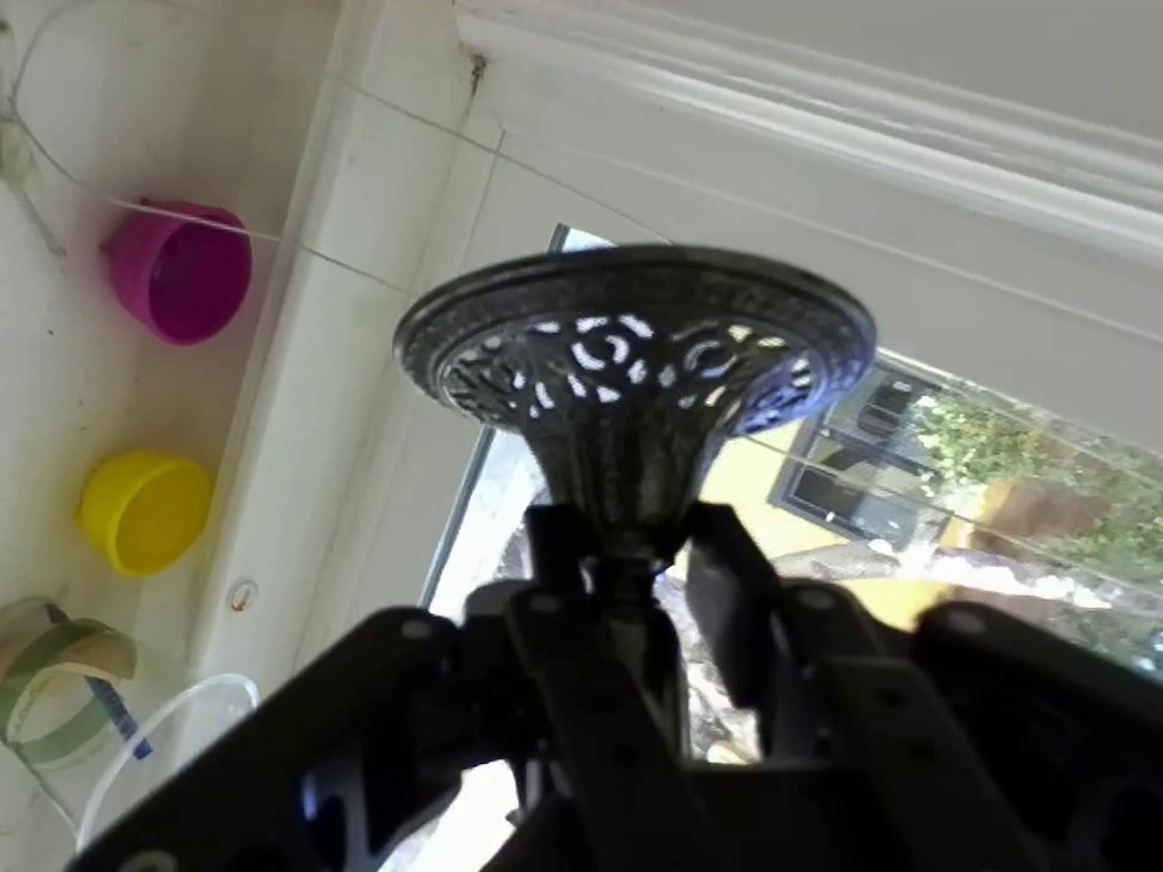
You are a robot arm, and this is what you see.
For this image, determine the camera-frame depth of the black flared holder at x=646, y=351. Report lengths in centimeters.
14.9 centimeters.
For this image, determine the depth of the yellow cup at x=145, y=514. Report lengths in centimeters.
42.5 centimeters.
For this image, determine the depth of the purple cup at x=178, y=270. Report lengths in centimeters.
39.1 centimeters.
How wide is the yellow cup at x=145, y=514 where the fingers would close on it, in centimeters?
5.9 centimeters.
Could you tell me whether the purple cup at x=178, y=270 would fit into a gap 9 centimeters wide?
Yes.
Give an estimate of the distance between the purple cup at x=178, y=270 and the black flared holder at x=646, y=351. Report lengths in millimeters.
296 millimeters.
